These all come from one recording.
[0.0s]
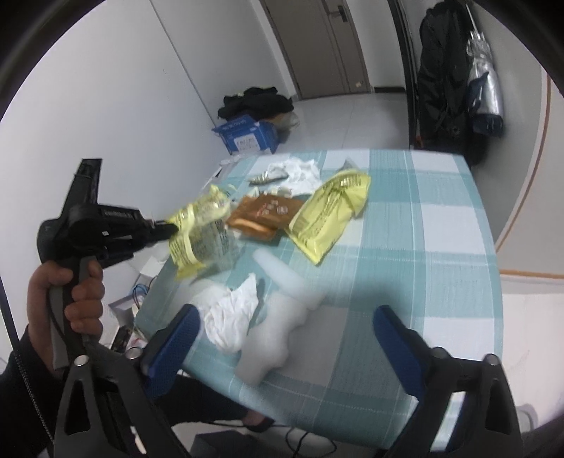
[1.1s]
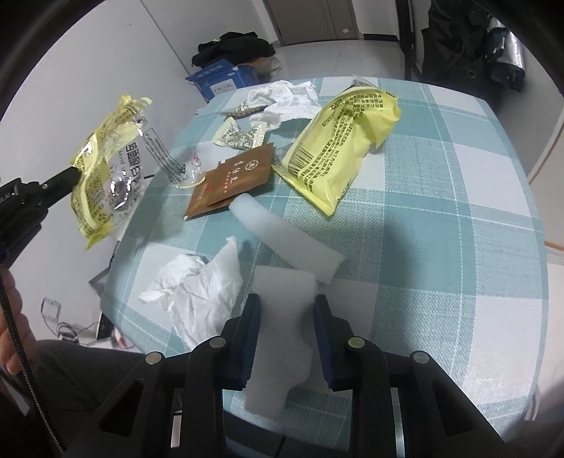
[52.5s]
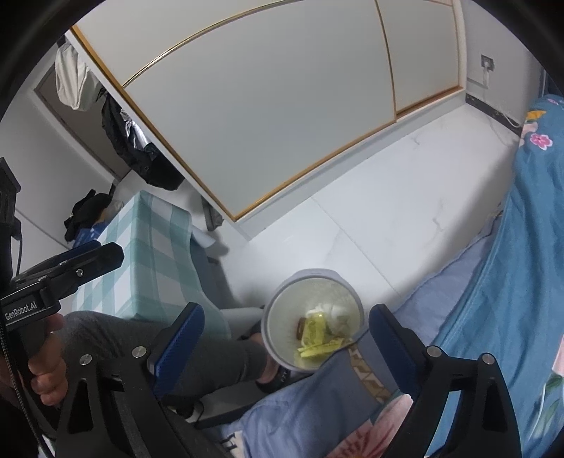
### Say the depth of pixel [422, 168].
~72.6 centimeters.

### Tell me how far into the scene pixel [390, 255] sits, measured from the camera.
~63.4 centimeters.

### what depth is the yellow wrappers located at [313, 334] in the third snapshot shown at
~50.1 centimeters.

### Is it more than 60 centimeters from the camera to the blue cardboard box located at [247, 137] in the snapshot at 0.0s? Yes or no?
Yes.

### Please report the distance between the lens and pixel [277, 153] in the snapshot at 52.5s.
~61.9 centimeters.

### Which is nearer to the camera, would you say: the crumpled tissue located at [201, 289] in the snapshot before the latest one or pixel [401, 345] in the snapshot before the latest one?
Pixel [401, 345] in the snapshot before the latest one.

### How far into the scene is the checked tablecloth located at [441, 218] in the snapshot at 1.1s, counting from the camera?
~12.3 centimeters.

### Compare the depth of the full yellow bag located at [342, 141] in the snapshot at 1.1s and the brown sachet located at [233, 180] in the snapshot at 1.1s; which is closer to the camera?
The full yellow bag.

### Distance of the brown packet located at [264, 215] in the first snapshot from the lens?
~23.3 centimeters.

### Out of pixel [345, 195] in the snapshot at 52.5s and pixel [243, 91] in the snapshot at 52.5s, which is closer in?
Pixel [243, 91] in the snapshot at 52.5s.

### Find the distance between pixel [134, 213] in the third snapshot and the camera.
~43.6 centimeters.

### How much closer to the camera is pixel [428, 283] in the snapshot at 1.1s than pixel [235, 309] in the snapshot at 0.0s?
8.1 centimeters.

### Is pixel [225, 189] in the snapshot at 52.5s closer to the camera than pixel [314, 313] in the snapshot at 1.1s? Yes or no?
No.

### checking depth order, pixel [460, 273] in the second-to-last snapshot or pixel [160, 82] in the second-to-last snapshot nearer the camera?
Pixel [460, 273] in the second-to-last snapshot.

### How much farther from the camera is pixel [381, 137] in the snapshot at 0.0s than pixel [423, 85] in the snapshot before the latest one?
92.4 centimeters.

